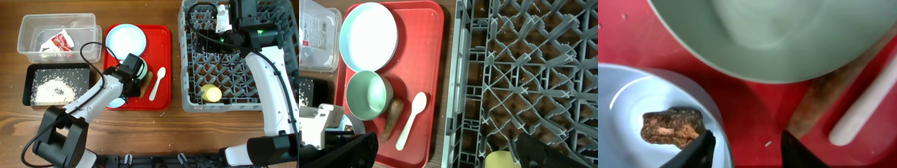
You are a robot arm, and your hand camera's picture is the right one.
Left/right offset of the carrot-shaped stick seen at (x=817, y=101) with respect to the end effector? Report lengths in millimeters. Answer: 56 mm to the right
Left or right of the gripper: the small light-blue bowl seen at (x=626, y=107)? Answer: Left
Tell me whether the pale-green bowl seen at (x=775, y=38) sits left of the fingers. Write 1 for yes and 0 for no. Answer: 0
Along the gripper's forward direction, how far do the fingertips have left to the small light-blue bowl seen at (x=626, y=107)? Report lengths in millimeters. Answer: 25 mm
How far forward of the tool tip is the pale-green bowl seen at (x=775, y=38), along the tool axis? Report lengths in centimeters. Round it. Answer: 5 cm
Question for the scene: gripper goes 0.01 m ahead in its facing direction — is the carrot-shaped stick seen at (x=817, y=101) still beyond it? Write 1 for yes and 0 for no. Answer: 1
